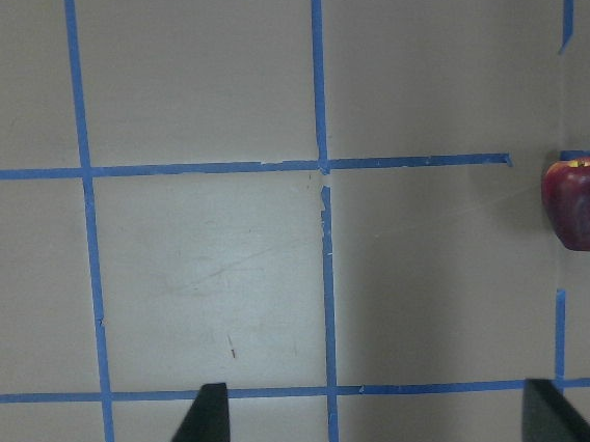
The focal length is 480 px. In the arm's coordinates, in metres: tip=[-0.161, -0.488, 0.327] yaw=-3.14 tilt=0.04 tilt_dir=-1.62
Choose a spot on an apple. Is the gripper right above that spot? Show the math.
Apple: pixel (587, 193)
Spot straight below the gripper: (349, 252)
Gap right in the picture ≈ 0.207 m
Gap up in the picture ≈ 0.057 m
Picture right, in the arm's axes = (cos(yaw), sin(yaw)) = (cos(-3.14), sin(-3.14)) = (-1.000, -0.002)
Picture up, in the arm's axes = (-sin(yaw), cos(yaw)) = (0.002, -1.000)
Move = gap right × picture right + gap up × picture up = 0.207 × (-1.000, -0.002) + 0.057 × (0.002, -1.000) = (-0.207, -0.057) m
Goal = tip + move = (-0.161, -0.488) + (-0.207, -0.057) = (-0.368, -0.545) m
Length of the move = √((-0.207)² + (-0.057)²) = 0.215 m
Lined up (within 0.02 m)? 0.215 ≥ 0.02, so no
